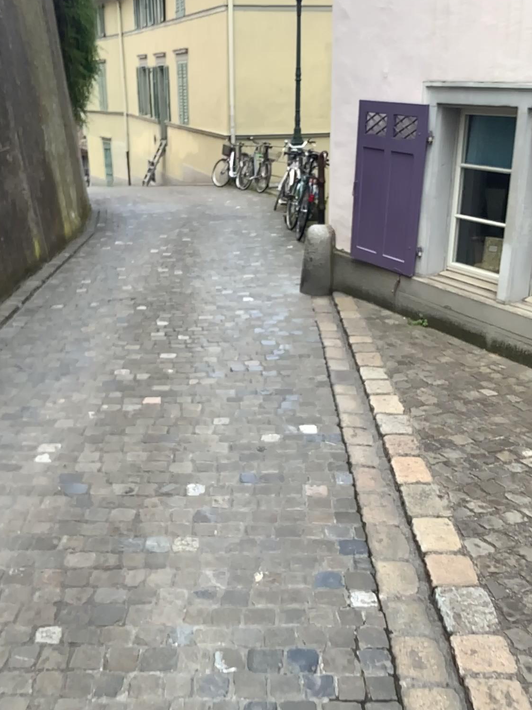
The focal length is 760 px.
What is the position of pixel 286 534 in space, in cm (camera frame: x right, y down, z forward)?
(7, 65, 277)

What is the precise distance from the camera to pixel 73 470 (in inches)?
127

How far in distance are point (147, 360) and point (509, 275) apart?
2280 millimetres

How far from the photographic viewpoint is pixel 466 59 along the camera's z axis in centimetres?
461

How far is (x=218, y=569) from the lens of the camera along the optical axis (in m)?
2.55

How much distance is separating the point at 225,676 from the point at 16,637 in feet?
2.06

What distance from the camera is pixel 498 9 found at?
433 cm

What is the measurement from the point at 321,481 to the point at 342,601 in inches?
32.2

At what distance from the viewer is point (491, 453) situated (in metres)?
3.38

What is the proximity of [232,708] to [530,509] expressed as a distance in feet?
4.87

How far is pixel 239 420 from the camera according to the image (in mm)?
3749

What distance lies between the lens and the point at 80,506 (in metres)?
2.94

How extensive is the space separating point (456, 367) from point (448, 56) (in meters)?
1.97

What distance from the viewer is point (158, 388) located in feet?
13.6

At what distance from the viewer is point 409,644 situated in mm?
2207

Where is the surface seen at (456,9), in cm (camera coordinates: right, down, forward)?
(116, -210, 465)

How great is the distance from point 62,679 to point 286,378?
2515mm

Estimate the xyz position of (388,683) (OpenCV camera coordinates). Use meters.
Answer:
(0.33, 0.88, 2.05)
